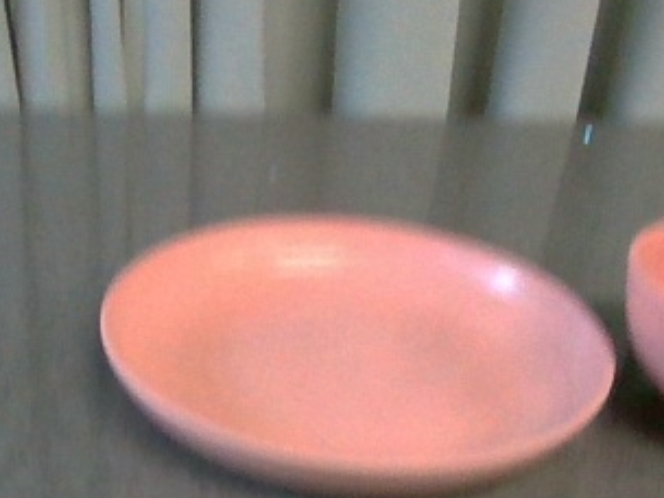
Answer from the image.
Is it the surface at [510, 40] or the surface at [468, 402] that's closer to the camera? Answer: The surface at [468, 402], by the look of it.
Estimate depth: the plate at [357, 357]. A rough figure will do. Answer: Around 0.36 metres.
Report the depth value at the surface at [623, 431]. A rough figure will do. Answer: Estimated at 0.34 metres.
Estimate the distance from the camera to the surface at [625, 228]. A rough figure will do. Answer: About 0.56 metres from the camera.
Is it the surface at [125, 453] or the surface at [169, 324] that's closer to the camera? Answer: It's the surface at [125, 453].
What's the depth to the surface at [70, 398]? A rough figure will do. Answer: Looks like 0.32 metres.
